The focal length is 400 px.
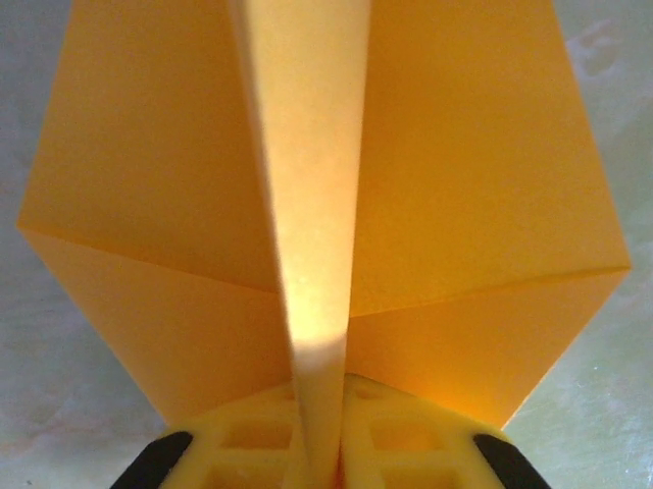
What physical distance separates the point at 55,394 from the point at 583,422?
130 mm

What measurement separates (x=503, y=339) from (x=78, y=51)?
0.100m

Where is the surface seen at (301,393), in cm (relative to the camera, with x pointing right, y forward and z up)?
(-0.4, 6.3, -2.3)

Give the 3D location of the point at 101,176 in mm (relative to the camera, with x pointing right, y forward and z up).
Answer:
(-42, 74, 13)

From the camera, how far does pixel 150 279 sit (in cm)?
7.6

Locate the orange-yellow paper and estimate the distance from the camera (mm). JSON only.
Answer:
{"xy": [459, 204], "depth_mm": 78}

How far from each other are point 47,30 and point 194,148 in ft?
0.106

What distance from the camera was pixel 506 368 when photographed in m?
0.089

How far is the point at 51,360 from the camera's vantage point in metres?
0.087

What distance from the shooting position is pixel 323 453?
0.211 feet

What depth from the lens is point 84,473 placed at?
0.310ft

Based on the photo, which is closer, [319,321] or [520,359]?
[319,321]

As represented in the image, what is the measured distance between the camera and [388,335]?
0.080m

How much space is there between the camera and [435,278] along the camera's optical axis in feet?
0.255

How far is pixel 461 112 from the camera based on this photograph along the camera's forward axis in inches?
3.07

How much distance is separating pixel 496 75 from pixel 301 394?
70mm
